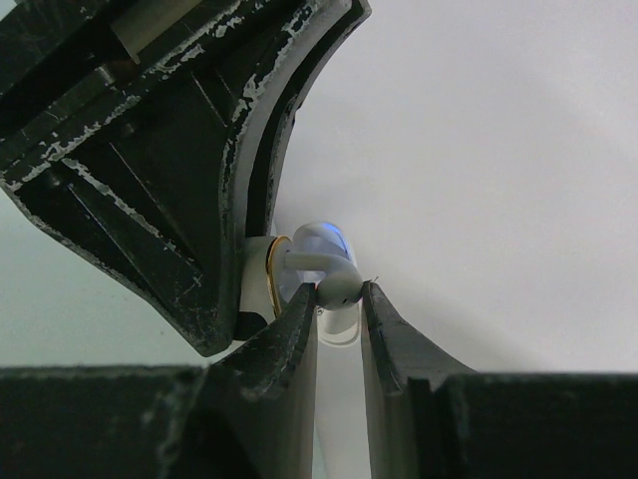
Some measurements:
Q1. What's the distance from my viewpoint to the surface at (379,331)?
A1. Close to 9.6 centimeters.

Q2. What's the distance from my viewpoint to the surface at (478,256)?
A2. Close to 56.2 centimeters.

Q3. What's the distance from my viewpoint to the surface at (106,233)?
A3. Close to 13.2 centimeters.

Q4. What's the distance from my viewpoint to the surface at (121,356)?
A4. Close to 45.3 centimeters.

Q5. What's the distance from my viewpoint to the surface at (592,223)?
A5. Close to 49.8 centimeters.

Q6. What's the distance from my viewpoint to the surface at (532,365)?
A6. Close to 53.6 centimeters.

